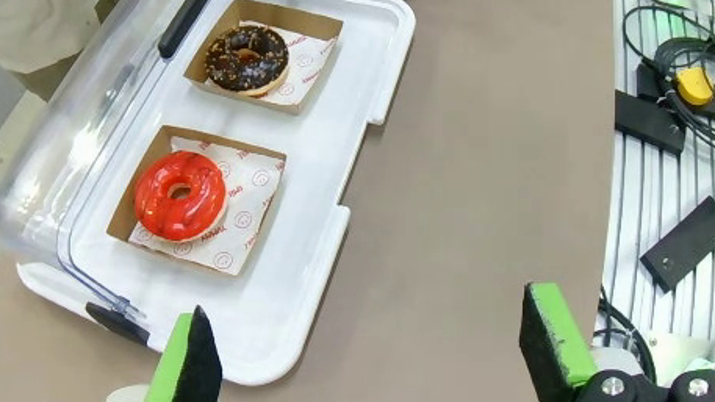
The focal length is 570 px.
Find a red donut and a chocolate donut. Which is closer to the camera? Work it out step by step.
Red donut: pixel (180, 199), depth ≈ 51.9 cm
Chocolate donut: pixel (249, 57), depth ≈ 61.6 cm
Depths: 51.9 < 61.6
Closer to the camera: red donut
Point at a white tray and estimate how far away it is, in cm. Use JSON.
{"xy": [260, 308], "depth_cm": 48.6}
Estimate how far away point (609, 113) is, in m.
0.577
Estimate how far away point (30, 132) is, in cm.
43.0
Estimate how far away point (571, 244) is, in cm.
50.3
